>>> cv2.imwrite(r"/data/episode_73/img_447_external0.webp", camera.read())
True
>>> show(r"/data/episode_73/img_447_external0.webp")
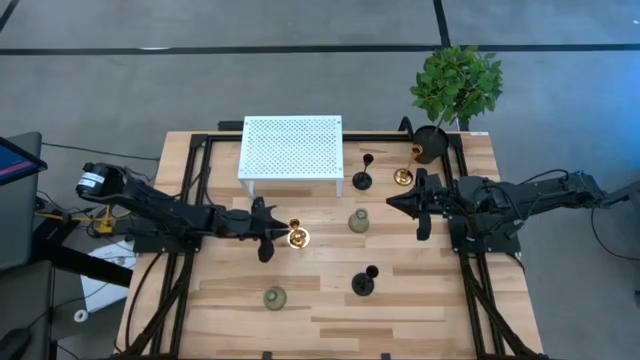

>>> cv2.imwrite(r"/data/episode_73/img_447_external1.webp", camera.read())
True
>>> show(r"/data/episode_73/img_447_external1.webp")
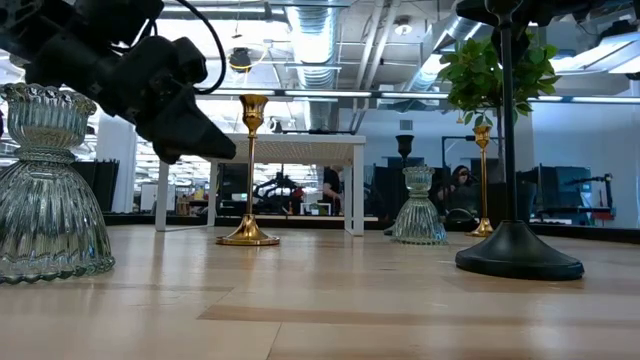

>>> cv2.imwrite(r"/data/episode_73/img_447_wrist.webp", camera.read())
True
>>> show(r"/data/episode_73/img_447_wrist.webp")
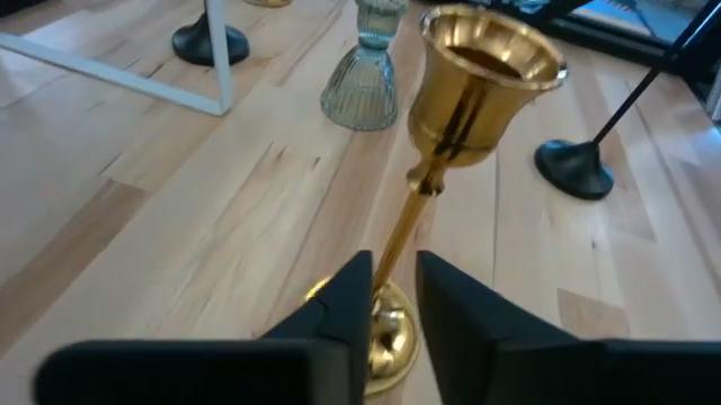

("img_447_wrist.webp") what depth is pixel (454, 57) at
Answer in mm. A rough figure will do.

72 mm

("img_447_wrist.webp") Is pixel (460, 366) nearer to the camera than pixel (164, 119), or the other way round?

pixel (460, 366)

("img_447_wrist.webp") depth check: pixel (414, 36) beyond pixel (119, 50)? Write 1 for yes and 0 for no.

1

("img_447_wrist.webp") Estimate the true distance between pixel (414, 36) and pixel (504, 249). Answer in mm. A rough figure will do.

329 mm

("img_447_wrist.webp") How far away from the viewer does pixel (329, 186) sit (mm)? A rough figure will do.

273 mm

